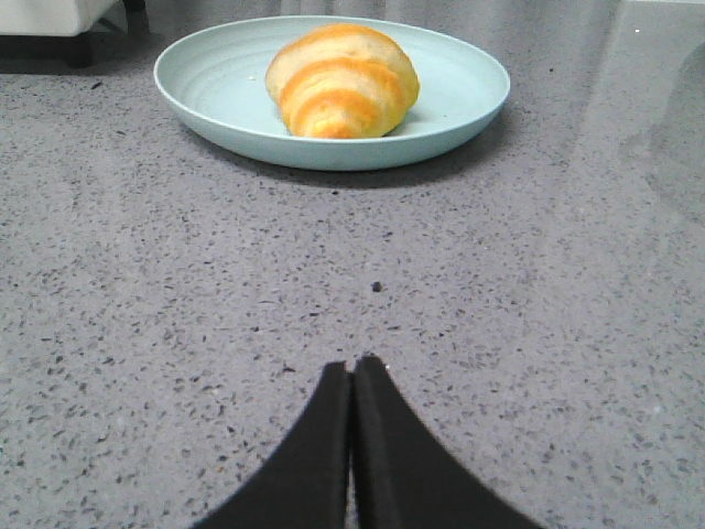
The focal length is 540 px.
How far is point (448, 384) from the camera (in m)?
0.170
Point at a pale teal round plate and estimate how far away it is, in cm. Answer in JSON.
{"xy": [209, 76], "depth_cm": 35.2}
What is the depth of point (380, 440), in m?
0.081
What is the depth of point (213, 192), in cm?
25.3
